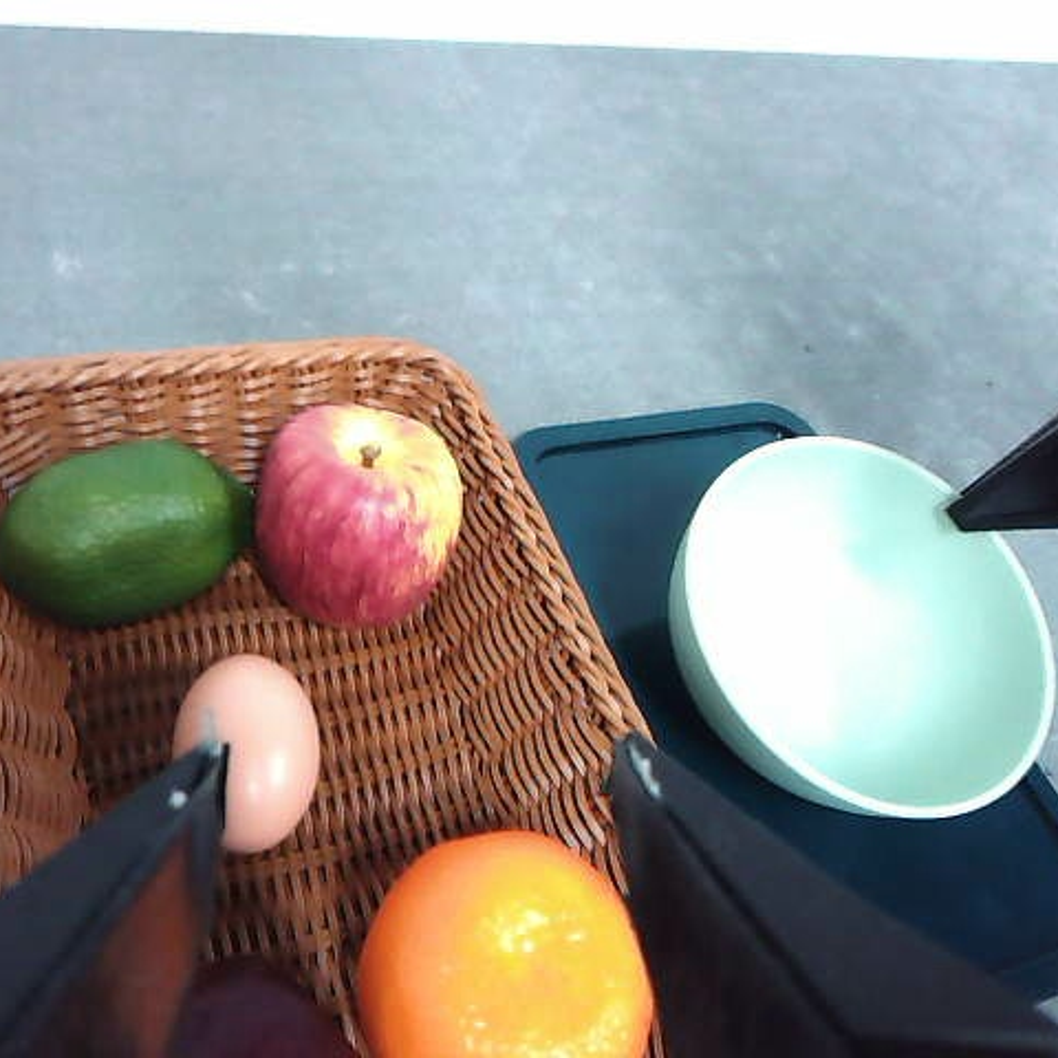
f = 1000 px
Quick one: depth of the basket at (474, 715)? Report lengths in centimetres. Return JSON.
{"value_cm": 35.2}
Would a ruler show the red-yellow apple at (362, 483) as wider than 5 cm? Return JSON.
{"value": true}
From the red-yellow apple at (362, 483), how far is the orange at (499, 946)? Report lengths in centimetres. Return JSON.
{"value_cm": 14.2}
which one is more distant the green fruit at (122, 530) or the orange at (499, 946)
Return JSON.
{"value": "green fruit"}
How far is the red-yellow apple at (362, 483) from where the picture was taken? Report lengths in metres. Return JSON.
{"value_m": 0.318}
